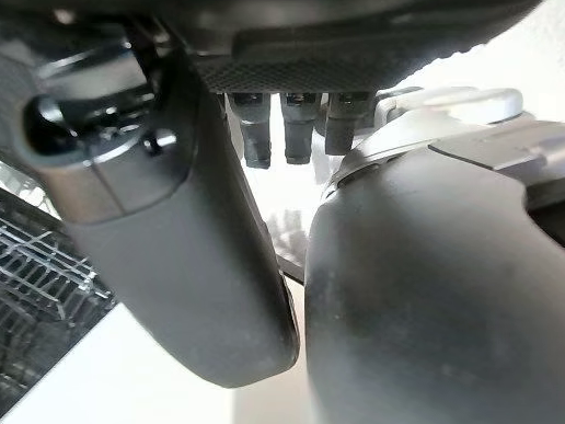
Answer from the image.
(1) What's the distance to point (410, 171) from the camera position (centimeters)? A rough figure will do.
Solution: 10 cm
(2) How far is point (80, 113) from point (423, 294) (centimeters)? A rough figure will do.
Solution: 6 cm
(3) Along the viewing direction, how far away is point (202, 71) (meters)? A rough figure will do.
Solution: 0.06 m
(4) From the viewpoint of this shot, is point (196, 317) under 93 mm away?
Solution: Yes
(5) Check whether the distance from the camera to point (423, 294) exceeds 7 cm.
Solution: No
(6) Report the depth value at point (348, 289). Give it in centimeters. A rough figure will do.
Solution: 7 cm
